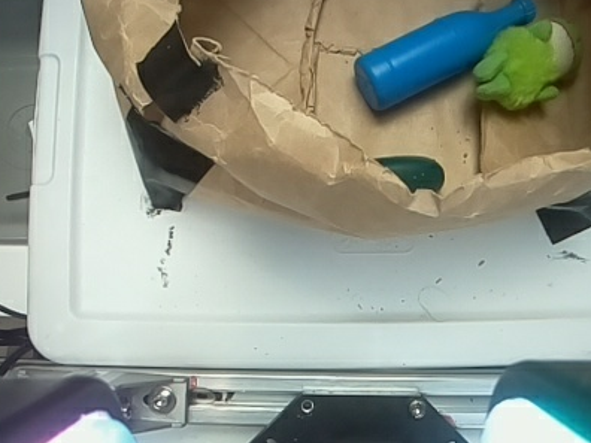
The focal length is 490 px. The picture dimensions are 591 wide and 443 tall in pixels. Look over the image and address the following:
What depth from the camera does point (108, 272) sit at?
11.55 inches

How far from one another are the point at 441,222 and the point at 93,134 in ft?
0.74

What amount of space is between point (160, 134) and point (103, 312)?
0.13 m

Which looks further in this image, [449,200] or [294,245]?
[294,245]

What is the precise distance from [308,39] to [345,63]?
2.7cm

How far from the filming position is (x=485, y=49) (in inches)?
11.05

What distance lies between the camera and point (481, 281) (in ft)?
0.94

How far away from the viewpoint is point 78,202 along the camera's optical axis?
0.30 meters

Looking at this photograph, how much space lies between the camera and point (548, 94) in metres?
0.28

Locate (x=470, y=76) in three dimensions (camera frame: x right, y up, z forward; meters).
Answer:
(0.108, 0.089, 0.303)

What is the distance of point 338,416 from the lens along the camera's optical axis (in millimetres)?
267

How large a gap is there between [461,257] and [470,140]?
7.1 centimetres

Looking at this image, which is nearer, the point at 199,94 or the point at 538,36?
the point at 199,94

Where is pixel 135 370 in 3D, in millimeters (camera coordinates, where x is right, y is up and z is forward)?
(-96, -89, 288)

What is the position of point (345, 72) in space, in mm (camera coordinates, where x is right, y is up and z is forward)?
(30, 91, 302)

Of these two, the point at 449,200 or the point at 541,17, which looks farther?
the point at 541,17

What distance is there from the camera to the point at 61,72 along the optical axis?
30.4 centimetres

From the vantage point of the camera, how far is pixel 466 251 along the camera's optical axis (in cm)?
29.0

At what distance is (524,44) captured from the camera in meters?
0.27

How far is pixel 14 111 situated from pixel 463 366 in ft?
1.06
